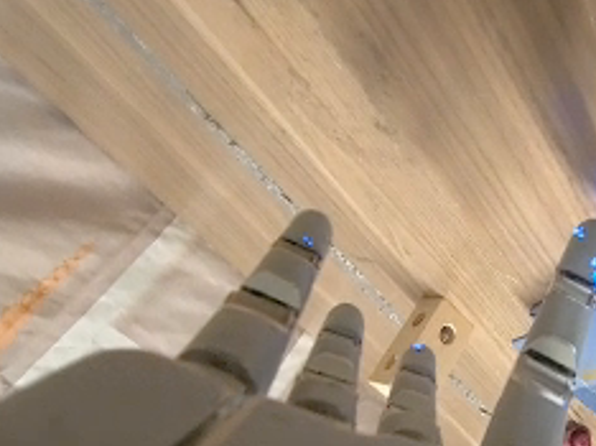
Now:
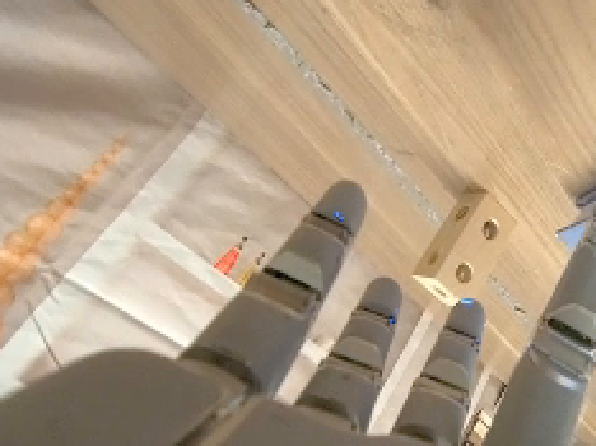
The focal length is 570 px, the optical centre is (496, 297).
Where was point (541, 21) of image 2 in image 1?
[479, 150]
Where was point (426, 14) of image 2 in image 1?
[375, 138]
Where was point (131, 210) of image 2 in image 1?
[90, 316]
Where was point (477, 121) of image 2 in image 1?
[429, 235]
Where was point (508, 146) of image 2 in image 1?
[460, 258]
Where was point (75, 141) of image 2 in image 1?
[38, 247]
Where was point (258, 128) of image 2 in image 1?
[226, 234]
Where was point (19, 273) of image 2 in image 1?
out of view
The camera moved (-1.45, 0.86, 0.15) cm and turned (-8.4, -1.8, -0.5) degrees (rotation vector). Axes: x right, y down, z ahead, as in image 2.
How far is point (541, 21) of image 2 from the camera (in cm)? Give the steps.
Same point in image 1: (479, 150)
Lens distortion: small, but non-square pixels can throw off triangulation
Depth by eye ≈ 19.4 cm
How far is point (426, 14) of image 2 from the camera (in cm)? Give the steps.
Same point in image 1: (375, 138)
Lens distortion: small, but non-square pixels can throw off triangulation
Depth by eye ≈ 22.5 cm
